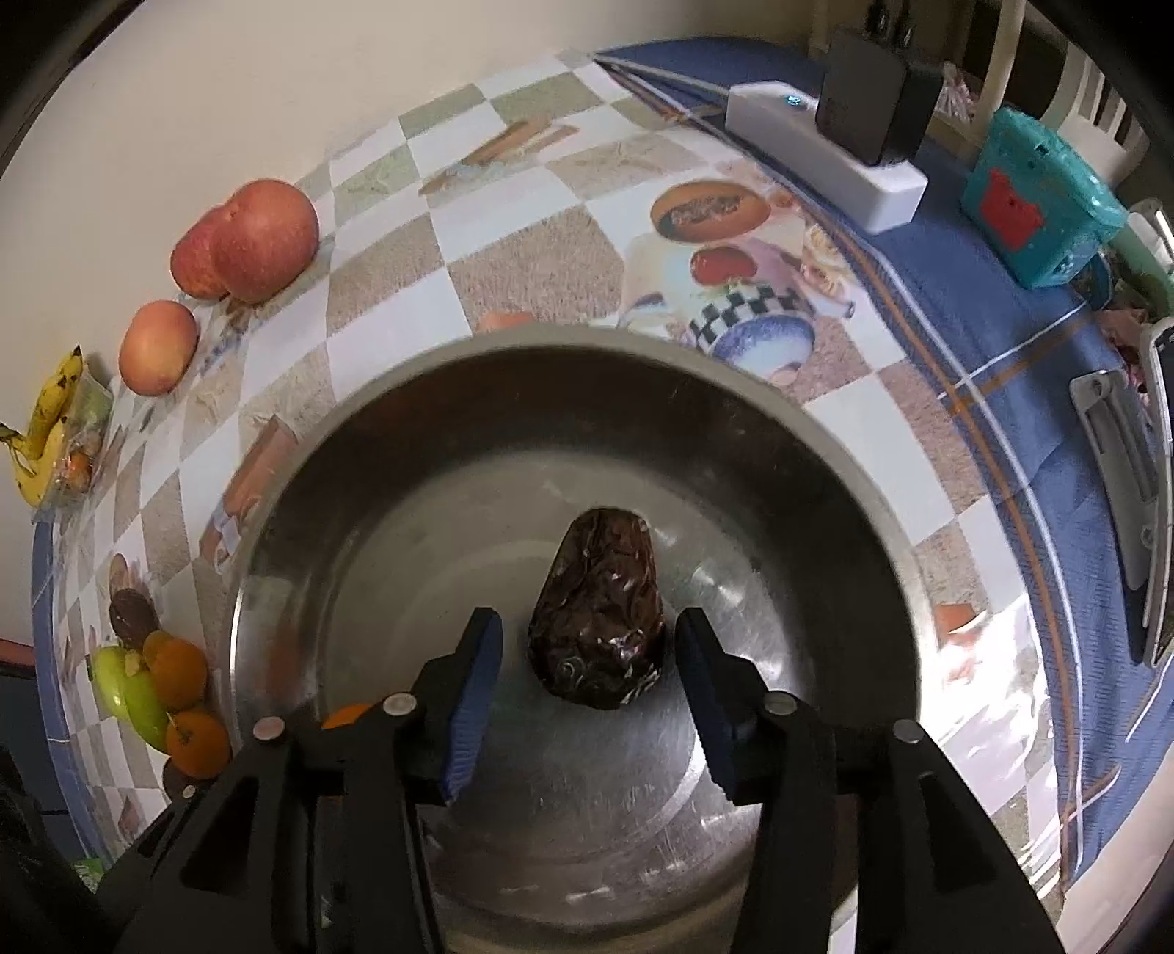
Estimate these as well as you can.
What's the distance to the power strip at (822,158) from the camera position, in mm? 144
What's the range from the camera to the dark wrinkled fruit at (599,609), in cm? 10.7
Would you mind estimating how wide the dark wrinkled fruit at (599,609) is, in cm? 3.4
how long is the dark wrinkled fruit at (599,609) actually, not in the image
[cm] 5.4
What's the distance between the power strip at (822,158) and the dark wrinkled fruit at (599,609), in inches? 8.8
